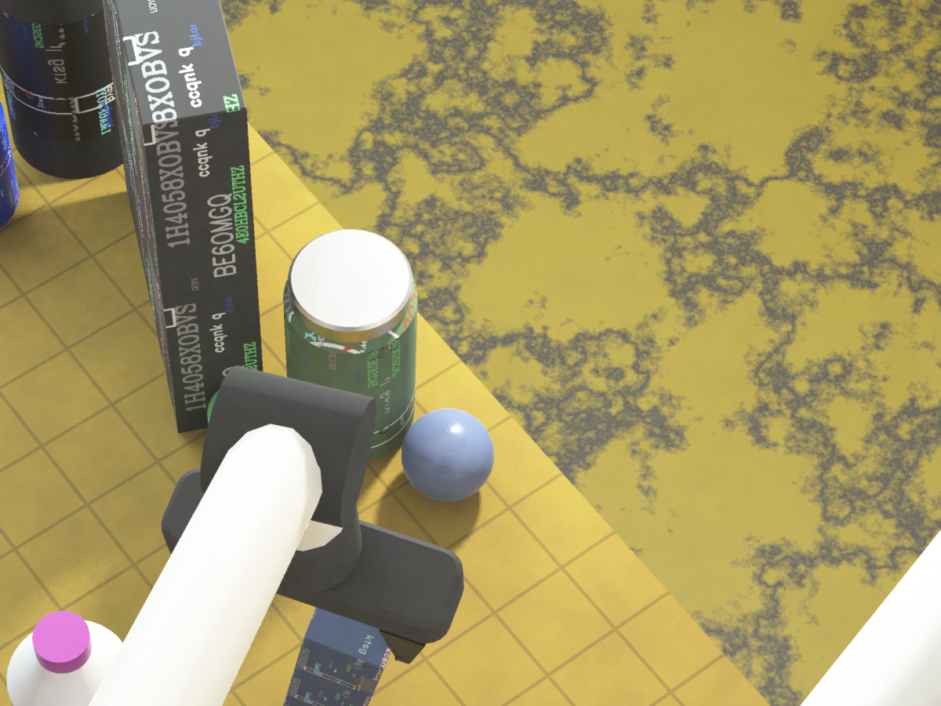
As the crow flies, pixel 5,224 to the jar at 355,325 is 0.32m.
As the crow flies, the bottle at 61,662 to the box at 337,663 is 0.16m.
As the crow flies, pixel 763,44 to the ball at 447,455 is 1.27m.
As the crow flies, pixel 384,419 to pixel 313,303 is 0.11m.
